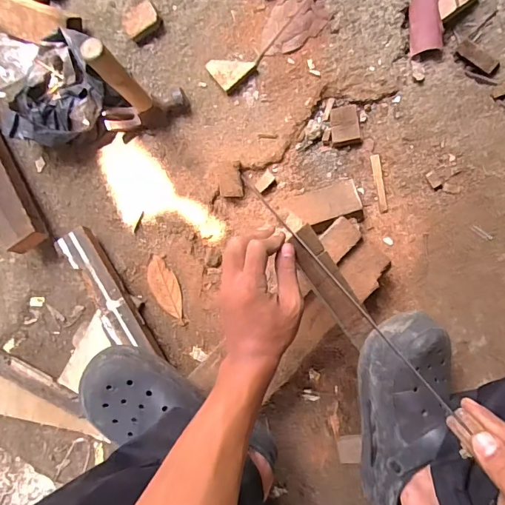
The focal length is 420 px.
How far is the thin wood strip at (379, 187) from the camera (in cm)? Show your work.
Edges: (374, 154), (383, 213)
Physical size across the line of sight ≈ 9.0 cm
Apparent size = sqrt((383 - 374)^2 + (213 - 154)^2) = 60 px
Distance = focal length * physical size / apparent size = 420 * 9.0 / 60 = 63.0 cm
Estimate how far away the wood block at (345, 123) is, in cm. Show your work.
Edges: (345, 105), (345, 146)
Physical size across the line of sight ≈ 6.2 cm
Apparent size = 146 - 105 = 41 px
Distance = focal length * physical size / apparent size = 420 * 6.2 / 41 = 63.5 cm
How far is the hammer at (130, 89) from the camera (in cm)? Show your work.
Edges: (80, 46), (189, 110)
Physical size across the line of sight ≈ 17.3 cm
Apparent size = sqrt((189 - 80)^2 + (110 - 46)^2) = 126 px
Distance = focal length * physical size / apparent size = 420 * 17.3 / 126 = 57.7 cm
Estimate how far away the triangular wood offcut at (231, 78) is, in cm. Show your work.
Edges: (205, 67), (255, 67)
Physical size across the line of sight ≈ 8.0 cm
Apparent size = 255 - 205 = 50 px
Distance = focal length * physical size / apparent size = 420 * 8.0 / 50 = 67.2 cm
